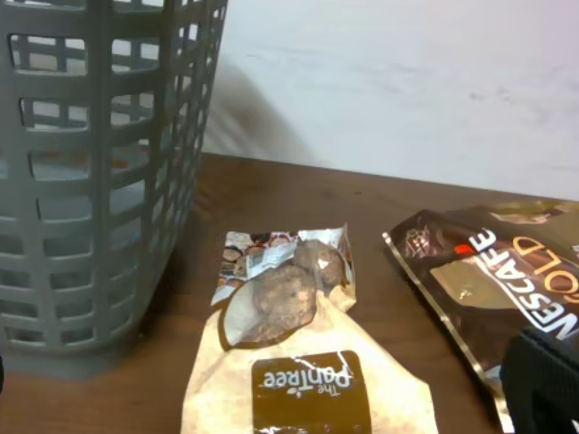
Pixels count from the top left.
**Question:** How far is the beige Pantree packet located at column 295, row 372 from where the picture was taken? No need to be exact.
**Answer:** Looking through the camera, the beige Pantree packet located at column 295, row 372 is about 27cm away.

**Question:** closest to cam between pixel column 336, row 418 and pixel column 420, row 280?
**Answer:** Looking at pixel column 336, row 418 and pixel column 420, row 280, the camera sits closer to pixel column 336, row 418.

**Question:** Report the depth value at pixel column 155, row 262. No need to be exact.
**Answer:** The scene depth at pixel column 155, row 262 is 28cm.

